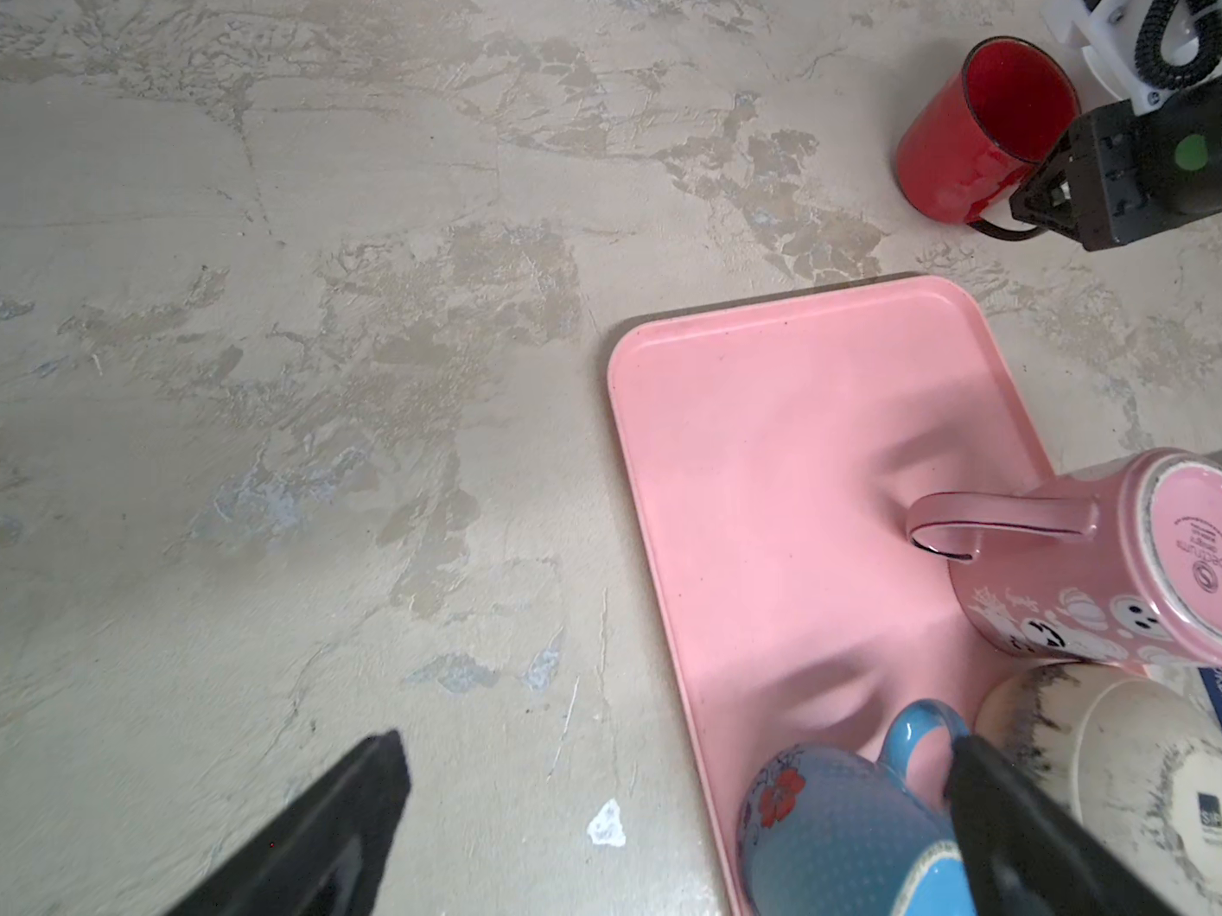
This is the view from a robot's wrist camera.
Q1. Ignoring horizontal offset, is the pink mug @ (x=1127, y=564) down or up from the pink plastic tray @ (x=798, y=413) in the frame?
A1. down

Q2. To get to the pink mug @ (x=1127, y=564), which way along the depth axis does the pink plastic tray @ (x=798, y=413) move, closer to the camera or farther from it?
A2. closer

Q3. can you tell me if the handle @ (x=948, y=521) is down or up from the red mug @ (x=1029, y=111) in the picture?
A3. down

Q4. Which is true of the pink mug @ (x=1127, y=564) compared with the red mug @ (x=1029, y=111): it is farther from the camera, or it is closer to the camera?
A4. closer

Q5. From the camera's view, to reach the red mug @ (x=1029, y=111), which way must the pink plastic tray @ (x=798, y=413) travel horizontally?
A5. right

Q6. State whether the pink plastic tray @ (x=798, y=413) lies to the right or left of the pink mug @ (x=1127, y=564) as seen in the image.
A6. left

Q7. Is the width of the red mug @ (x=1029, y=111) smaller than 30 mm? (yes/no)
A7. no

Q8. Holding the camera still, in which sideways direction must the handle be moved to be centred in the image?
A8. left

